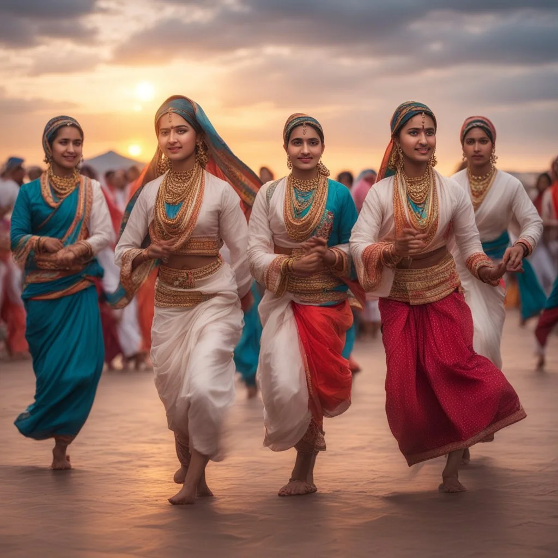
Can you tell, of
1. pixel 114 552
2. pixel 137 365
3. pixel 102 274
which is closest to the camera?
pixel 114 552

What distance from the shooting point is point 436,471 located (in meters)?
7.38

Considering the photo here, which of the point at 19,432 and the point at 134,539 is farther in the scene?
the point at 19,432

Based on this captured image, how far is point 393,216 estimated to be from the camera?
681 cm

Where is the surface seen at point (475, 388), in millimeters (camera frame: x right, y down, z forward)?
(1098, 612, 6695)

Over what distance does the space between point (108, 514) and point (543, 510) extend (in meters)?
2.21

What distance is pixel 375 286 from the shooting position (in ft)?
21.8

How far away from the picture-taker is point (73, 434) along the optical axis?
25.3ft

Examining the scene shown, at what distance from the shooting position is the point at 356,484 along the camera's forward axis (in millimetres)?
6938

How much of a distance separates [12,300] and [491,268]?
9.52m

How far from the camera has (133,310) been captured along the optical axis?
13.7m

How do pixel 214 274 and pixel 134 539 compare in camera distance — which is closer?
pixel 134 539

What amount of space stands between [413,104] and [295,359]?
1.60 meters

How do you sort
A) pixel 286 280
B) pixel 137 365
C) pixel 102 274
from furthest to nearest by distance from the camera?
pixel 137 365
pixel 102 274
pixel 286 280

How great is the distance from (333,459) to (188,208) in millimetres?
2003

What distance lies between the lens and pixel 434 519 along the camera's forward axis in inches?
235

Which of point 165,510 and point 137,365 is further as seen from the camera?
point 137,365

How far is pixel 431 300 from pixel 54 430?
8.54 ft

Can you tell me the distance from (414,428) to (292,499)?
792 mm

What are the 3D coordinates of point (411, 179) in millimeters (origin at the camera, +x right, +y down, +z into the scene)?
(760, -573, 6879)

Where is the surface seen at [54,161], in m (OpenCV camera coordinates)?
(-1.48, -0.78, 7.91)

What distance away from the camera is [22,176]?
1533cm

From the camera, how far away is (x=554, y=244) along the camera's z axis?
17906mm
